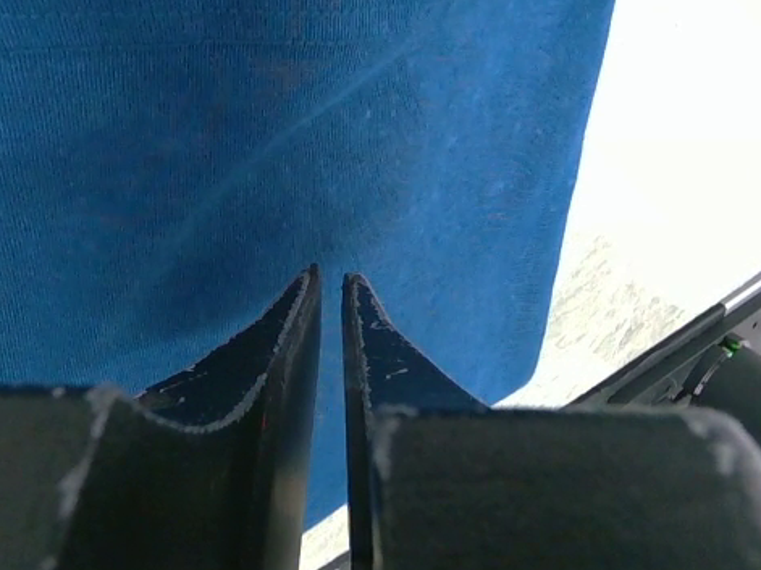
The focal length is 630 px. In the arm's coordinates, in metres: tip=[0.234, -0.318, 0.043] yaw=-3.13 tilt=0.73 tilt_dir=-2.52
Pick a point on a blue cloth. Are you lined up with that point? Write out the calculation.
Blue cloth: pixel (170, 62)
Going straight down, the gripper lands at: (297, 257)
Offset right in the image ≈ -0.027 m
Offset up in the image ≈ 0.054 m
Image right, in the arm's axes = (cos(yaw), sin(yaw)) = (cos(-3.13), sin(-3.13)) = (-1.000, -0.012)
Image up, in the arm's axes = (-sin(yaw), cos(yaw)) = (0.012, -1.000)
Move = offset right · image right + offset up · image up = -0.027 · (-1.000, -0.012) + 0.054 · (0.012, -1.000) = (0.028, -0.054) m
Target = tip + move = (0.234, -0.318) + (0.028, -0.054) = (0.262, -0.372) m
Distance to move = √(0.028² + (-0.054)²) = 0.061 m
Lined up (within 0.02 m)? 0.061 ≥ 0.02, so no
